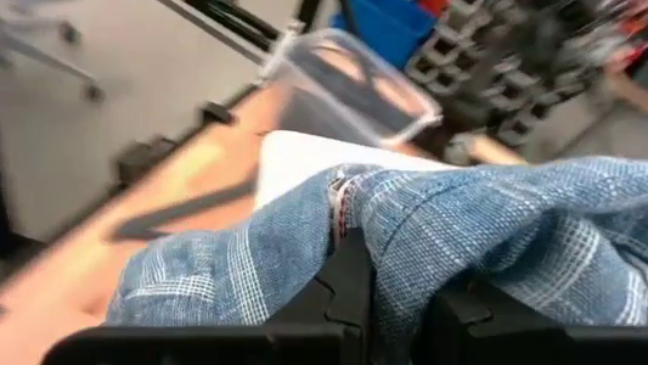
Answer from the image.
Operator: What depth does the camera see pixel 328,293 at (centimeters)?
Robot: About 6.8 cm.
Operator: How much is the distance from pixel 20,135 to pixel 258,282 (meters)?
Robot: About 1.765 m.
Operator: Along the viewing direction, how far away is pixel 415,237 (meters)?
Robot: About 0.081 m.
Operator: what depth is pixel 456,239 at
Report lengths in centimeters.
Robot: About 7.8 cm.
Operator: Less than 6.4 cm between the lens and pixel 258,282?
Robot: No.
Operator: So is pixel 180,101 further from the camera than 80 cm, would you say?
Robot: Yes.
